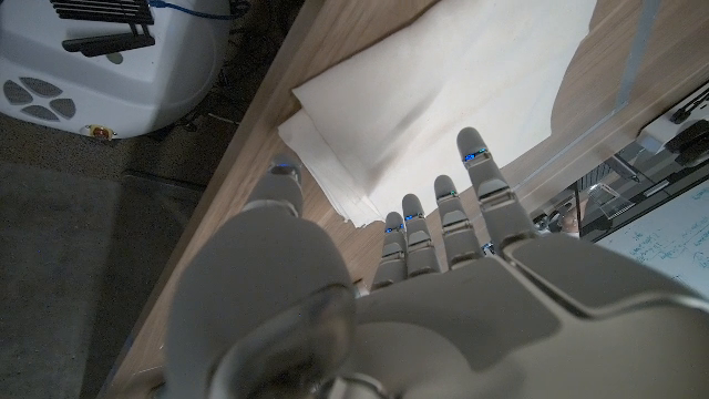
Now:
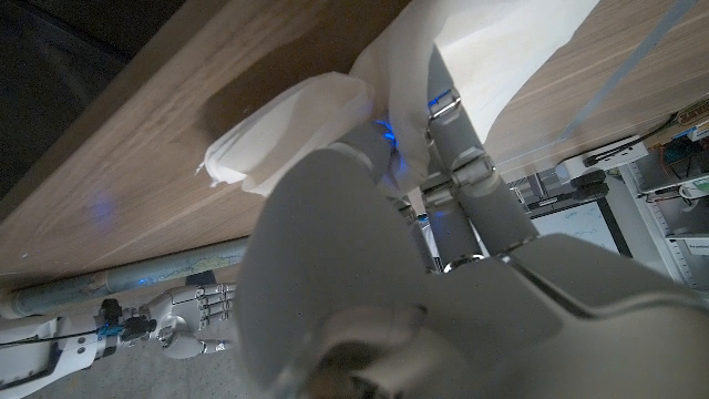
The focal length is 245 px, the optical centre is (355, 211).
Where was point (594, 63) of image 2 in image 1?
[608, 15]
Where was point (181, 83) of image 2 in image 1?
[255, 158]
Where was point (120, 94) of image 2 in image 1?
[219, 182]
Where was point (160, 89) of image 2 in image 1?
[243, 167]
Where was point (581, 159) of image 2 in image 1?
[665, 118]
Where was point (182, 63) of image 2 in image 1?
[254, 142]
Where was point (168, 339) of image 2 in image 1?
out of view
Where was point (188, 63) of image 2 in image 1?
[258, 140]
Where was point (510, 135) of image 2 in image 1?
[553, 119]
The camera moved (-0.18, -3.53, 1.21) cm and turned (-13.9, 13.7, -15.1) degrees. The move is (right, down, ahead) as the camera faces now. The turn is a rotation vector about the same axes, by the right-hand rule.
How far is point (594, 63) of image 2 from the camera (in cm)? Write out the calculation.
In image 1: (608, 15)
Lens distortion: small, but non-square pixels can throw off triangulation
Depth by eye ≈ 21.9 cm
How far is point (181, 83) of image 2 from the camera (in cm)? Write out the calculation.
In image 1: (255, 158)
Lens distortion: small, but non-square pixels can throw off triangulation
Depth by eye ≈ 13.0 cm
